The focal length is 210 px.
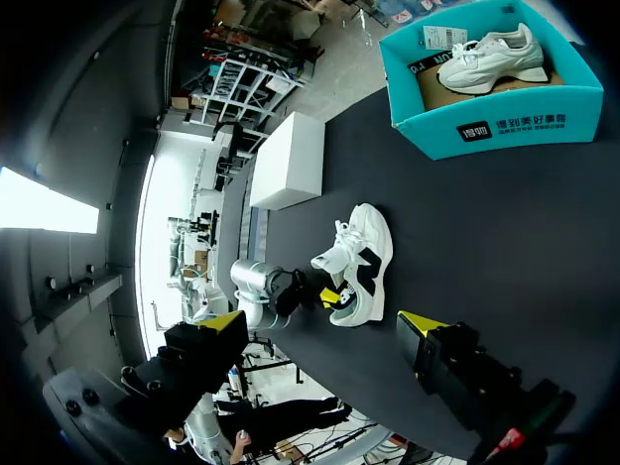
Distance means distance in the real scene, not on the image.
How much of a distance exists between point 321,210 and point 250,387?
5.04 m

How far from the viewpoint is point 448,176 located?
34.4 centimetres

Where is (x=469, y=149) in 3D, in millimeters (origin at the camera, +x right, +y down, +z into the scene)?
(298, -162, 285)

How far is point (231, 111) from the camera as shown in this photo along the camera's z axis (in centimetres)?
413.9

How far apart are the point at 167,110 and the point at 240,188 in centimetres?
439.4

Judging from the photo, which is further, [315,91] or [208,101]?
[208,101]

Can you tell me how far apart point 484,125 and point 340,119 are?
541 mm

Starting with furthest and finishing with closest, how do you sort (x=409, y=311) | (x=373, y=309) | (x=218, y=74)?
(x=218, y=74)
(x=373, y=309)
(x=409, y=311)

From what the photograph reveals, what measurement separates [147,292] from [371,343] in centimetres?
511.5

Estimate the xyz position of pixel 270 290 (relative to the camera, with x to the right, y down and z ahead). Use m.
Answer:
(-0.107, 0.156, 0.535)

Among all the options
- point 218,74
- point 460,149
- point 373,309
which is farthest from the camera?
point 218,74

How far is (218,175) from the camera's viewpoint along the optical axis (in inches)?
142.76

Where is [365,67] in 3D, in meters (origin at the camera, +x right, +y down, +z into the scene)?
(0.559, -1.779, 1.661)

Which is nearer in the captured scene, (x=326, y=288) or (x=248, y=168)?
(x=326, y=288)

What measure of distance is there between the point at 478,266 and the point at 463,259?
34 millimetres

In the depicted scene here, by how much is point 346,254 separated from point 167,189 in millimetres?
4917

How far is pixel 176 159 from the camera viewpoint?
394.7 cm

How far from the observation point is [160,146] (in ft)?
12.24

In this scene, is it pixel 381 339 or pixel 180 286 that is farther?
pixel 180 286

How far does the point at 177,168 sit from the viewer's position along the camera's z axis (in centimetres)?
397.4

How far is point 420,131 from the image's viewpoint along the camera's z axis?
283 mm

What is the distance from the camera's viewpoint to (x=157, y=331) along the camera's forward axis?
162.7 cm

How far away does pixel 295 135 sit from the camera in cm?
65.4
